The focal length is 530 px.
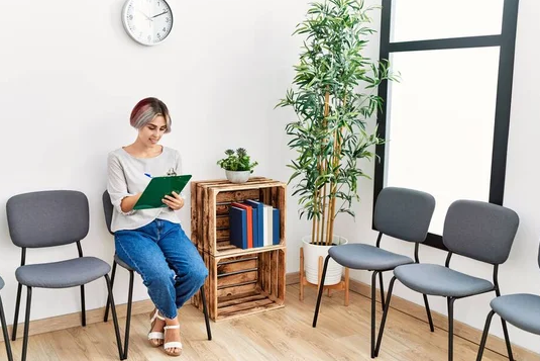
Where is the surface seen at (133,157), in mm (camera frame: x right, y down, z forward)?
(-760, -130, 2958)

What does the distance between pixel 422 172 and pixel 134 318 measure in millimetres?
2048

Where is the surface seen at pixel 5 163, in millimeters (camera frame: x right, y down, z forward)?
(-1437, -93, 2880)

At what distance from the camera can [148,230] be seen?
295 cm

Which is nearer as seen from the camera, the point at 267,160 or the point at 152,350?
the point at 152,350

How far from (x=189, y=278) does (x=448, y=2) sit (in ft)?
7.28

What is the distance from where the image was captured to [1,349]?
9.33ft

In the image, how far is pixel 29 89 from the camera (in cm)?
289

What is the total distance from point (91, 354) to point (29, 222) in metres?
0.78

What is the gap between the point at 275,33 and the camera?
3671 millimetres

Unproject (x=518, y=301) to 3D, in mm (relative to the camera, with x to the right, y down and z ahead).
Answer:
(1127, 550, 2419)

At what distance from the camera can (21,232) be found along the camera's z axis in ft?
9.31

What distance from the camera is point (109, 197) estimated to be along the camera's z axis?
3061 millimetres

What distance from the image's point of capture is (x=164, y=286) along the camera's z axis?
2.75 meters

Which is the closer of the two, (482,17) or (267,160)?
(482,17)

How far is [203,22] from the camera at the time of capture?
3379mm

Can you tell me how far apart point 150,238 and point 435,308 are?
70.3 inches

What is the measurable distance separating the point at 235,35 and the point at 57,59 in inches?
45.3

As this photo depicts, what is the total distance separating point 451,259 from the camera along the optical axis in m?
3.15

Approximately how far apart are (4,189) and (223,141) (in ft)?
4.45

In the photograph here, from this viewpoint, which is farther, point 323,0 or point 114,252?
point 323,0
